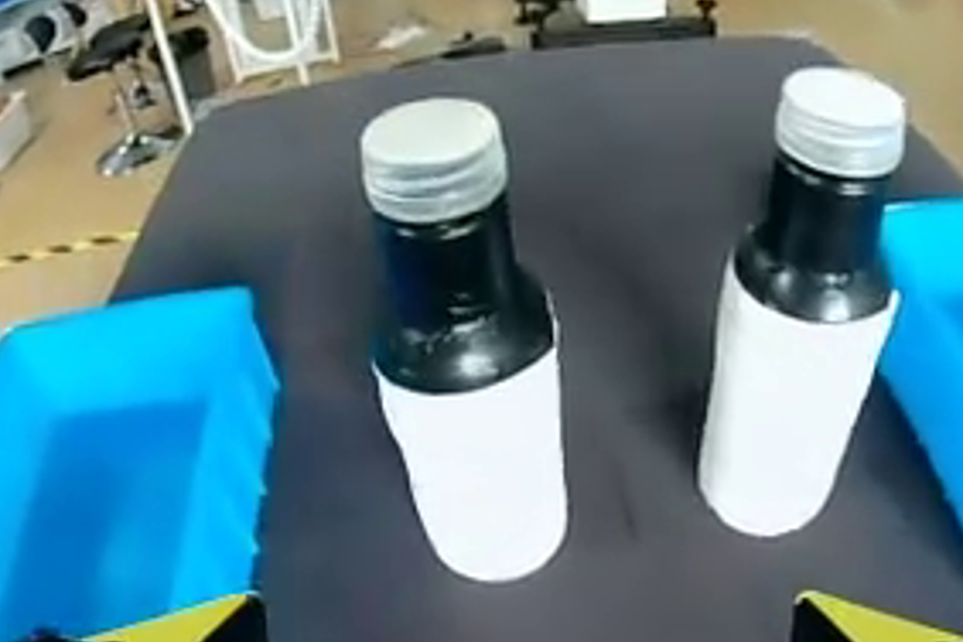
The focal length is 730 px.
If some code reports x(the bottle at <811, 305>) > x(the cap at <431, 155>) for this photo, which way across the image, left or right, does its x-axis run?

right

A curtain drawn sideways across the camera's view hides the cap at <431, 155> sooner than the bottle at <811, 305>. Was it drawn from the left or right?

left

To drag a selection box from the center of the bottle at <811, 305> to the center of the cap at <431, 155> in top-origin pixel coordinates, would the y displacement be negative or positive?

negative

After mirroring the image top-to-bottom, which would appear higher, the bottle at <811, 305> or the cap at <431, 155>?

the bottle

